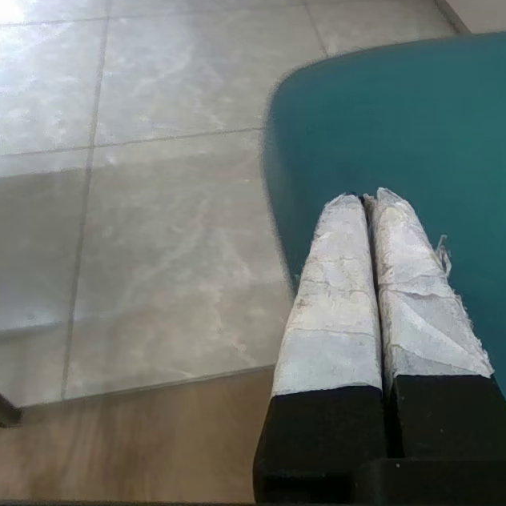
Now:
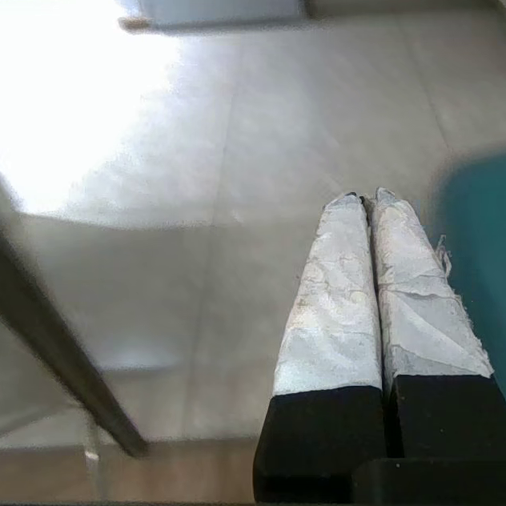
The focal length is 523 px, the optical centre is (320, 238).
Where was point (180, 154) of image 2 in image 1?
[40, 93]
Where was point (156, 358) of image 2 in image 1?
[26, 319]
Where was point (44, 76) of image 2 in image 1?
out of view
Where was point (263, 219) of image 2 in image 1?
[139, 160]
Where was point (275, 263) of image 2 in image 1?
[156, 206]
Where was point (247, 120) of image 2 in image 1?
[117, 52]
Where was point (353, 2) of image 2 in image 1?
out of view
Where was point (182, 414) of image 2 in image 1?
[60, 374]
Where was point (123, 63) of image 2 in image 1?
out of view
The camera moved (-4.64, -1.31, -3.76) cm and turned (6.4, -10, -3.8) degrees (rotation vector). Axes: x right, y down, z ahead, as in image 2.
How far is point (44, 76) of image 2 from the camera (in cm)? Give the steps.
Match in image 1: out of view, so can't triangulate
Depth ≈ 182.9 cm
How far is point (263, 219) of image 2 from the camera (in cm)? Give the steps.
Match in image 1: (139, 160)
Lens distortion: small
Without the rotation = (139, 160) rotated by (-6.4, 10, 3.8) degrees = (241, 213)
Parallax in x = 241 - 263 = -22 px
Pixels from centre = 241 - 320 = -79 px
Depth = (focal length × move right - pixels from centre × move ahead) / parallax = (523 × (-4.64) - (-79) × (-3.76)) / (-22) = (-2426.72 - 297.04) / (-22) = -2723.76 / (-22) = 123.8 cm
